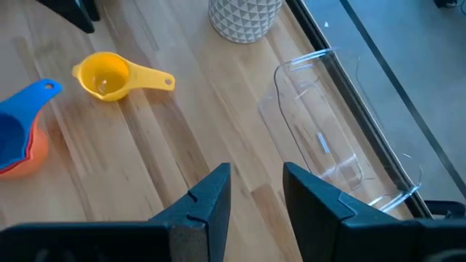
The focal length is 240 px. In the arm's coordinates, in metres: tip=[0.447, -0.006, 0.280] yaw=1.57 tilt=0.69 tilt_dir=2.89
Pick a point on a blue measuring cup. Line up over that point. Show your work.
Blue measuring cup: pixel (20, 108)
Where the gripper would land: (208, 195)
Offset right in the picture ~ -0.244 m
Offset up in the picture ~ 0.098 m
Picture right, in the arm's axes = (cos(yaw), sin(yaw)) = (cos(1.57), sin(1.57)) = (0.001, 1.000)
Picture up, in the arm's axes = (-sin(yaw), cos(yaw)) = (-1.000, 0.001)
Move = offset right * picture right + offset up * picture up = -0.244 * (0.001, 1.000) + 0.098 * (-1.000, 0.001) = (-0.098, -0.244) m
New position = tip + move = (0.447, -0.006) + (-0.098, -0.244) = (0.349, -0.250) m
Distance to move = sqrt((-0.098)**2 + (-0.244)**2) = 0.263 m
Lined up before moving (within 0.02 m)? 0.263 >= 0.02, so no
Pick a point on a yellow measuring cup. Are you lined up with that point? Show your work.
Yellow measuring cup: pixel (109, 76)
Where the gripper would land: (208, 195)
Offset right in the picture ~ -0.171 m
Offset up in the picture ~ 0.187 m
Picture right, in the arm's axes = (cos(yaw), sin(yaw)) = (cos(1.57), sin(1.57)) = (0.001, 1.000)
Picture up, in the arm's axes = (-sin(yaw), cos(yaw)) = (-1.000, 0.001)
Move = offset right * picture right + offset up * picture up = -0.171 * (0.001, 1.000) + 0.187 * (-1.000, 0.001) = (-0.187, -0.171) m
New position = tip + move = (0.447, -0.006) + (-0.187, -0.171) = (0.260, -0.177) m
Distance to move = sqrt((-0.187)**2 + (-0.171)**2) = 0.253 m
Lined up (within 0.02 m)? 0.253 >= 0.02, so no
